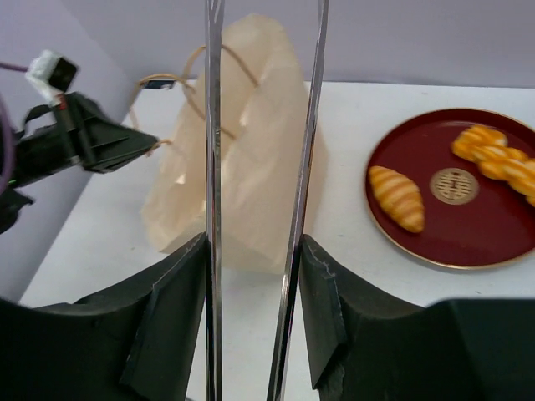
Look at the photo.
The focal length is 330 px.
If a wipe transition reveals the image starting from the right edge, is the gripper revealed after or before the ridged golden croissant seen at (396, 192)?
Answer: after
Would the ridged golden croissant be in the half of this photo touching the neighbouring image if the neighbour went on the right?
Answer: yes
